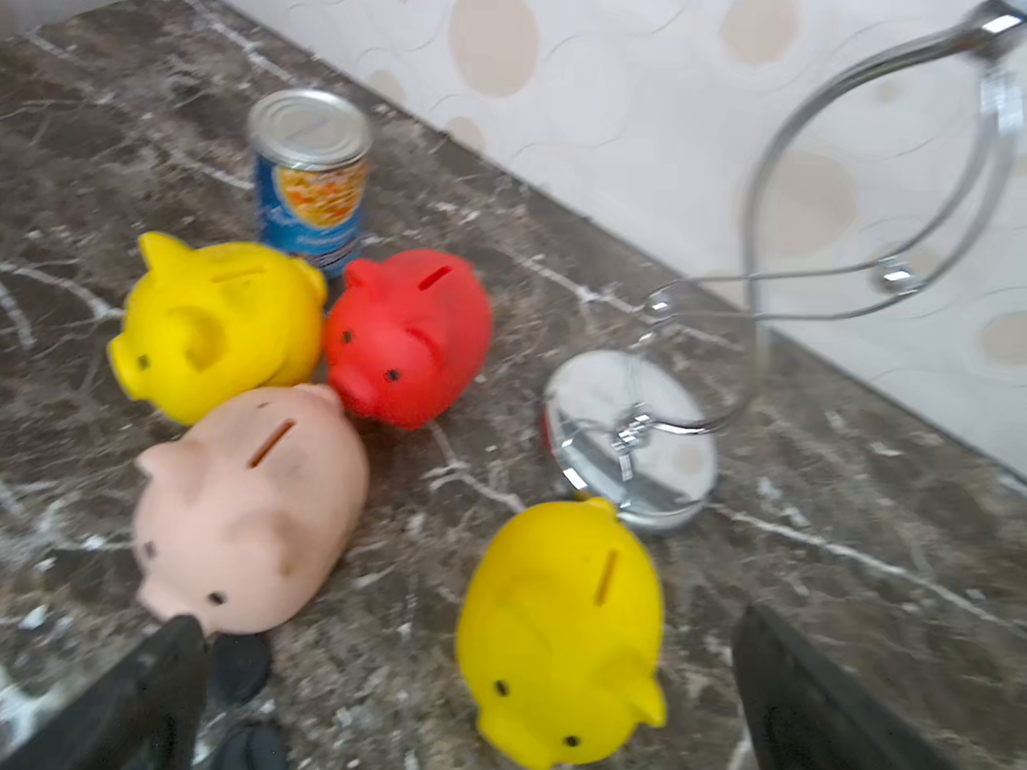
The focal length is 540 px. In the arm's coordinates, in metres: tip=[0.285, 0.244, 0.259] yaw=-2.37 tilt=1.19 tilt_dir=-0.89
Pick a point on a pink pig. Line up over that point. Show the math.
Pink pig: at (245, 508)
Going straight down, the gripper lands at: (360, 769)
Gap right in the image ≈ -0.070 m
Gap up in the image ≈ 0.078 m
Image right, in the arm's axes = (cos(yaw), sin(yaw)) = (cos(-2.37), sin(-2.37)) = (-0.717, -0.697)
Image up, in the arm's axes = (-sin(yaw), cos(yaw)) = (0.697, -0.717)
Move = gap right × image right + gap up × image up = -0.070 × (-0.717, -0.697) + 0.078 × (0.697, -0.717) = (0.105, -0.007) m
New position = tip + move = (0.285, 0.244) + (0.105, -0.007) = (0.390, 0.237) m
Length of the move = √(0.105² + (-0.007)²) = 0.105 m
Lined up already (within 0.02 m)? 0.105 ≥ 0.02, so no
